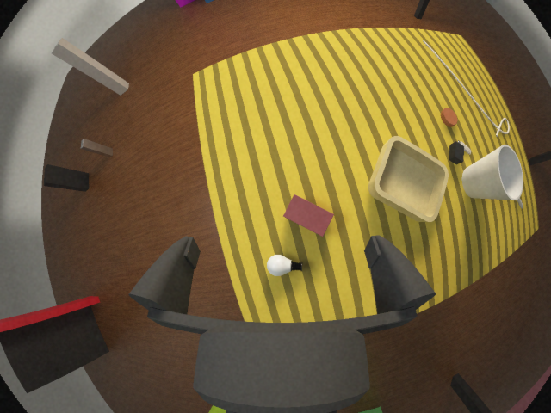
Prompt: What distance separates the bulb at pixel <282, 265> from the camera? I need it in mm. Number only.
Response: 285

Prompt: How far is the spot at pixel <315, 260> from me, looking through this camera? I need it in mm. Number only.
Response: 307

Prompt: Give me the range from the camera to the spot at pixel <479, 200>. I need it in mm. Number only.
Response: 253

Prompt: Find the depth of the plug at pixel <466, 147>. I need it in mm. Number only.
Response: 258

